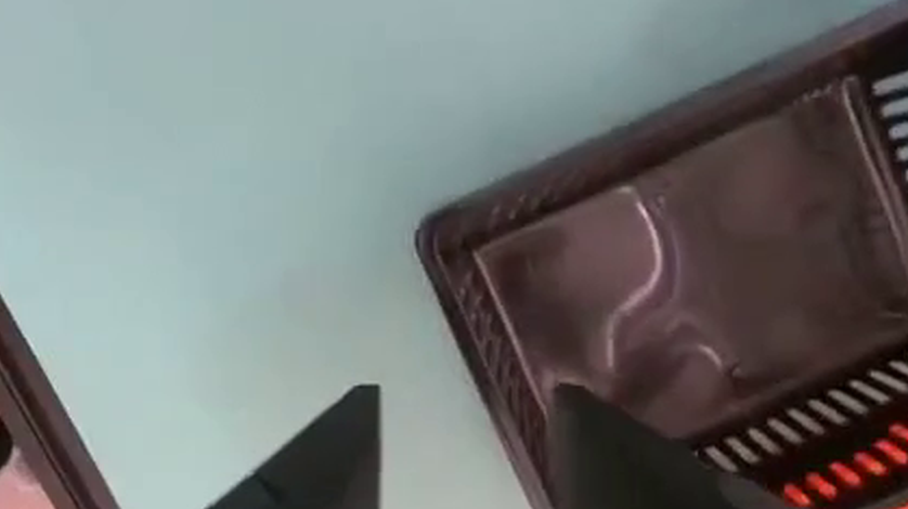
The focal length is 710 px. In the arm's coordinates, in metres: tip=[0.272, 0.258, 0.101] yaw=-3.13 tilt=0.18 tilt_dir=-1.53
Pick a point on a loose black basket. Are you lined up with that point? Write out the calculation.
Loose black basket: at (768, 289)
Spot straight below the gripper: (464, 341)
Gap right in the picture ≈ 0.094 m
Gap up in the picture ≈ 0.005 m
Picture right, in the arm's axes = (cos(yaw), sin(yaw)) = (cos(-3.13), sin(-3.13)) = (-1.000, -0.012)
Picture up, in the arm's axes = (-sin(yaw), cos(yaw)) = (0.012, -1.000)
Move = gap right × picture right + gap up × picture up = 0.094 × (-1.000, -0.012) + 0.005 × (0.012, -1.000) = (-0.094, -0.006) m
Goal = tip + move = (0.272, 0.258) + (-0.094, -0.006) = (0.178, 0.252) m
Distance to move = √((-0.094)² + (-0.006)²) = 0.094 m
Lined up (within 0.02 m)? 0.094 ≥ 0.02, so no
